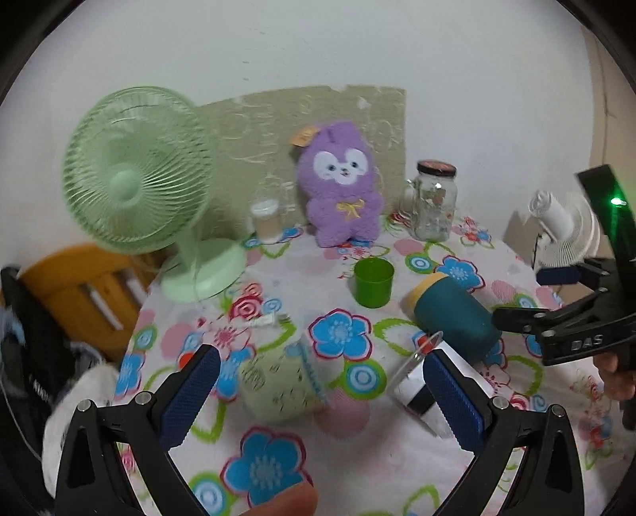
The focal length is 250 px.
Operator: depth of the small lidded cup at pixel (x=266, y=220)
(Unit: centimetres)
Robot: 42.8 centimetres
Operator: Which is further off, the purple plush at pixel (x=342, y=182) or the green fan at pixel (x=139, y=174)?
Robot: The purple plush
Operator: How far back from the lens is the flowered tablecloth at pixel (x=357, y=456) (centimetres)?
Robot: 17.3 centimetres
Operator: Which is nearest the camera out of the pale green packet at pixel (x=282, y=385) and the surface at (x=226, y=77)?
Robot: The pale green packet at pixel (x=282, y=385)
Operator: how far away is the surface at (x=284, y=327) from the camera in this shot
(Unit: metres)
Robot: 0.301 metres
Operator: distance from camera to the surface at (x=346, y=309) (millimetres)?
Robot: 315 millimetres
